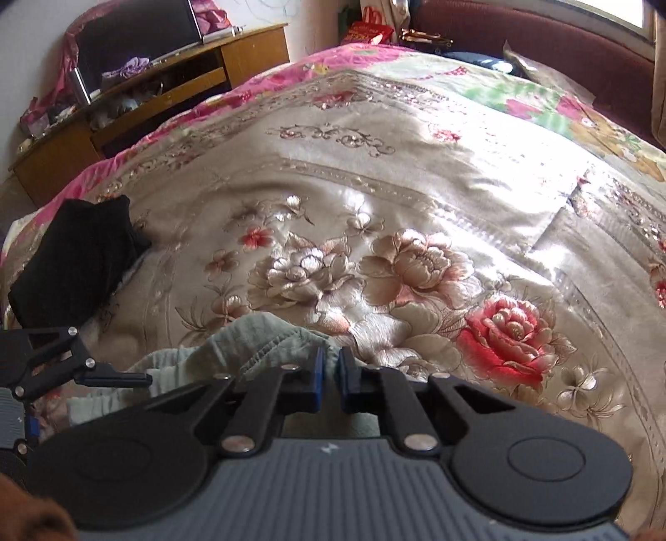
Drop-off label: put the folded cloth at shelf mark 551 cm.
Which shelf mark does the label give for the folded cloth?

The label gives the shelf mark as 551 cm.

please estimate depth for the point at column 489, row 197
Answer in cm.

approximately 34.4 centimeters

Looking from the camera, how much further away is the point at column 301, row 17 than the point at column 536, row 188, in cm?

approximately 121.2 centimeters

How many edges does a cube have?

A cube has 12 edges.

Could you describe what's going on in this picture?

A black gripper is reaching over a bed and appears to be holding a pale green-grey cloth. The bed has a shiny, flower-patterned cover with a dark piece of fabric lying on it. Behind it are a wooden stand with a dark screen and a window in the corner.

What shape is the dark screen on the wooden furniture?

Rectangular

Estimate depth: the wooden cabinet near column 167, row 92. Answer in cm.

approximately 96.2 centimeters

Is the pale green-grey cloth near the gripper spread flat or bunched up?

Bunched up

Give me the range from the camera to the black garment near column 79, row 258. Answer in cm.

approximately 31.0 centimeters

